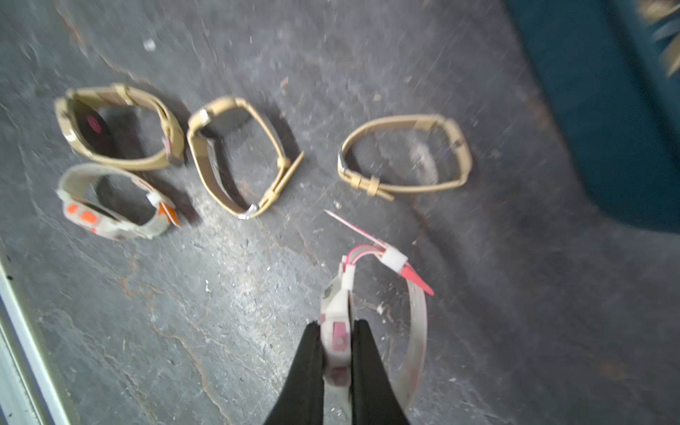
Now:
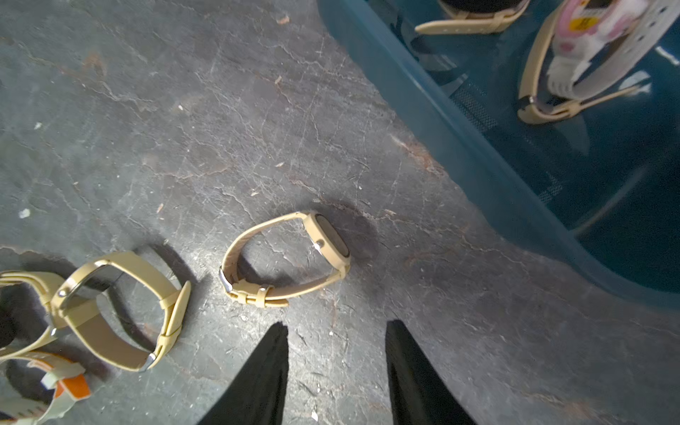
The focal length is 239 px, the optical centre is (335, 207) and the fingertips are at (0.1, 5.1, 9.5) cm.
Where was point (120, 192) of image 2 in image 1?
[249, 55]
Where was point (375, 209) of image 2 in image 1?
[484, 146]
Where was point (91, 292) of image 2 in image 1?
[204, 135]
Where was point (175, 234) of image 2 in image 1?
[292, 111]
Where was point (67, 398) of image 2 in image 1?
[164, 220]
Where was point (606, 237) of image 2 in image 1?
out of view
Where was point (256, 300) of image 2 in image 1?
[369, 186]
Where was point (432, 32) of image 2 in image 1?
out of view
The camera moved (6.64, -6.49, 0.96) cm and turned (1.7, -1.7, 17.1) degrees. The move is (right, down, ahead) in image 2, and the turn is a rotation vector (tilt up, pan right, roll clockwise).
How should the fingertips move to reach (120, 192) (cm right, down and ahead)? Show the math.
In image 1: (249, 55)
Lens distortion: small
With the camera's turn undone = (249, 55) rotated by (-1.7, 1.7, -17.1) degrees = (220, 96)
Shift in x = 220 - 120 = 100 px
Pixels from centre = 220 - 335 = -115 px
Depth = (focal length * move right - pixels from centre * move ahead) / shift = (239 * 6.64 - (-115) * 0.96) / 100 = (1586.96 - (-110.4)) / 100 = 1697.36 / 100 = 17.0 cm
Right of the camera = (x - centre x) * depth / focal length = (120 - 335) * 17.0 / 239 = -15.3 cm
Down from the camera = (y - centre y) * depth / focal length = (192 - 207) * 17.0 / 239 = -1.1 cm
From the fingertips = (right, down, depth) - fingertips = (-15.3, -1.1, 17.0) - (0.1, 5.1, 9.5) = (-15.4, -6.2, 7.5) cm
Between the fingers? no
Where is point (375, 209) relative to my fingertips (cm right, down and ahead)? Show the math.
In image 1: (484, 146)
Lens distortion: small
With the camera's turn undone = (484, 146) rotated by (-1.7, 1.7, -17.1) degrees = (469, 110)
Shift in y = 110 - 209 = -99 px
Pixels from centre = 110 - 207 = -97 px
Depth = (focal length * move down - pixels from centre * move ahead) / shift = (239 * (-6.49) - (-97) * 0.96) / (-99) = (-1551.11 - (-93.12)) / (-99) = -1457.99 / (-99) = 14.7 cm
Right of the camera = (x - centre x) * depth / focal length = (375 - 335) * 14.7 / 239 = 2.5 cm
Down from the camera = (y - centre y) * depth / focal length = (209 - 207) * 14.7 / 239 = 0.1 cm
From the fingertips = (right, down, depth) - fingertips = (2.5, 0.1, 14.7) - (0.1, 5.1, 9.5) = (2.4, -5.0, 5.2) cm
Between the fingers? no
